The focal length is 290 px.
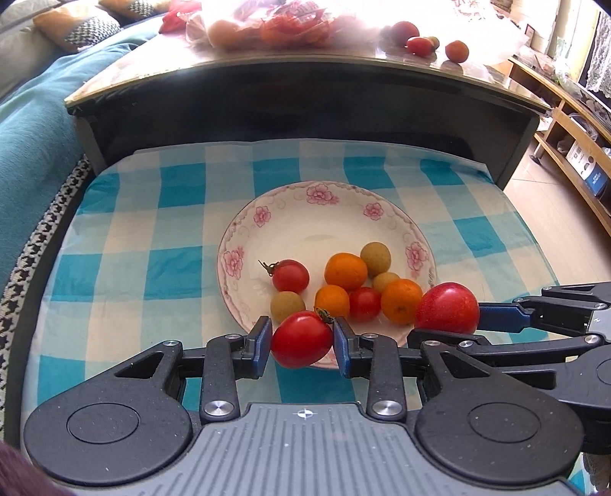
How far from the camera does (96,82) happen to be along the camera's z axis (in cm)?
21.2

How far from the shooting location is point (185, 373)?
9.1 cm

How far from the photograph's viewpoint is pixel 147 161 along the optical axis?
281 mm

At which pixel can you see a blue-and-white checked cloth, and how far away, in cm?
(152,263), 24.6 cm

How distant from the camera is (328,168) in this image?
332 mm

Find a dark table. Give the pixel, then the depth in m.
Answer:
(306, 99), 0.272 m

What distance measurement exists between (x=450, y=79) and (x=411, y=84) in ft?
0.16

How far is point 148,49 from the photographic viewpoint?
0.981 feet

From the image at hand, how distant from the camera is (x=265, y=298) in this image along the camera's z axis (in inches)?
8.98

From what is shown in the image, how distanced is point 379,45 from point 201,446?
401 millimetres

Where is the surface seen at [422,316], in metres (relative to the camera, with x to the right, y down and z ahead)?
(0.069, 0.033, 0.155)

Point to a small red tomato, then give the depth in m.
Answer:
(302, 339), 0.137 m

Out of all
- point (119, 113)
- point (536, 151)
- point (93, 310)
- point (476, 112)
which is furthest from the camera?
point (536, 151)

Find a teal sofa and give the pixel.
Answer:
[34, 126]

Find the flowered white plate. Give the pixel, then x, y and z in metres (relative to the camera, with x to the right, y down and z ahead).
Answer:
[316,213], at (0.011, -0.045, 0.280)

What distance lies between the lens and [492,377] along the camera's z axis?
6.4cm

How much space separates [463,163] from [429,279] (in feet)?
0.74

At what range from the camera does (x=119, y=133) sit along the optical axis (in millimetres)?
251

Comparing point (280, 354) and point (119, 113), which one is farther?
point (119, 113)

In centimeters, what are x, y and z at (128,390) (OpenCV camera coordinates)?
(-4.8, 3.6, 6.0)

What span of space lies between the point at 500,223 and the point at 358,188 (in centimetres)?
19.9

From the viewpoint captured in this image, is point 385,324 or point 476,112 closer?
point 385,324
